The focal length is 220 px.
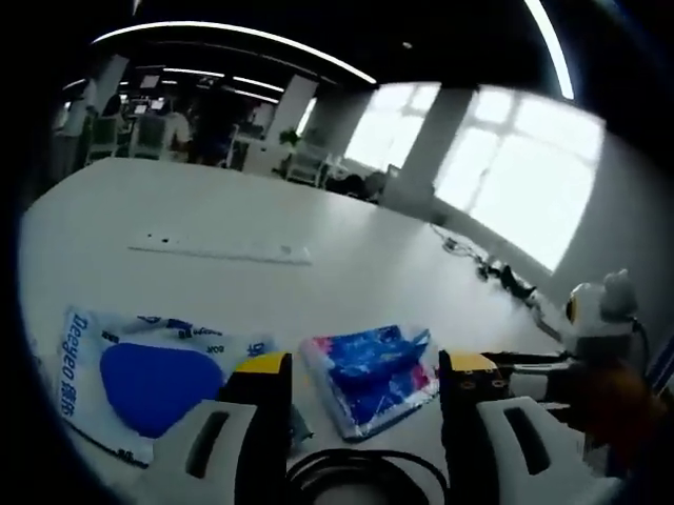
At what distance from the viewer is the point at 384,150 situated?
3.255m

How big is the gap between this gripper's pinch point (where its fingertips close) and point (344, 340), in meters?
0.112

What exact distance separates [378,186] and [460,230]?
1.101 m

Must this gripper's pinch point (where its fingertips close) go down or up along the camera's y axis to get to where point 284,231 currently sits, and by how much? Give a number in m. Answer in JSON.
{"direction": "up", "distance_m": 0.103}

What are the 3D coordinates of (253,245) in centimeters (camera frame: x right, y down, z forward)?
(-16.7, -2.1, 32.4)

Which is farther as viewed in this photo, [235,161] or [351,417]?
[235,161]

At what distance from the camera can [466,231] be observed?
2215 mm

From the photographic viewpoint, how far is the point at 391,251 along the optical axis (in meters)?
0.557

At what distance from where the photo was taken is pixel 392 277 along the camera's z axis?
0.431 meters

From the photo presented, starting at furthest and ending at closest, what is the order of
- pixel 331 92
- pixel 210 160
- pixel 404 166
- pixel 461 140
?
pixel 331 92, pixel 404 166, pixel 461 140, pixel 210 160

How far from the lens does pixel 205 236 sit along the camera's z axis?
28.6 cm

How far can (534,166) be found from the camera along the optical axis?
5.162ft

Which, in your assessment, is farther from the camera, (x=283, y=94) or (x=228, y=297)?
(x=283, y=94)

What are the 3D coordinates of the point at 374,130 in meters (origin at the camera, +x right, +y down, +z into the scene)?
(0.264, -2.255, 3.473)

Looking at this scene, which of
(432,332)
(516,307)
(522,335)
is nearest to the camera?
(432,332)

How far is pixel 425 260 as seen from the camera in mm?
617

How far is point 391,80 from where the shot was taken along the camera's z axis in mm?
3138

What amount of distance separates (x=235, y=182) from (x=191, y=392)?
627 millimetres

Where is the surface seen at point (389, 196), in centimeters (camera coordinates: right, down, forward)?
(17.5, -37.1, 127.5)

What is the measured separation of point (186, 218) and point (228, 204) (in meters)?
0.128

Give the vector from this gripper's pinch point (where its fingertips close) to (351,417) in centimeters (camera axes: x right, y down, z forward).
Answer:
(-0.4, 6.9, 1.5)

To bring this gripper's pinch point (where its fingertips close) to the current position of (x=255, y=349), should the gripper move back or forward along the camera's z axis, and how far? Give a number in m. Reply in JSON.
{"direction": "forward", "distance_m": 0.038}

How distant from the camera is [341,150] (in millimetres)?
4172

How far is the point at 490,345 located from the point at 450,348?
11.8 centimetres

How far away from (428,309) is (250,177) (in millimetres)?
699

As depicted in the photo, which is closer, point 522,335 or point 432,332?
point 432,332

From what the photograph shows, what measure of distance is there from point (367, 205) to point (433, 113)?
99.71 inches
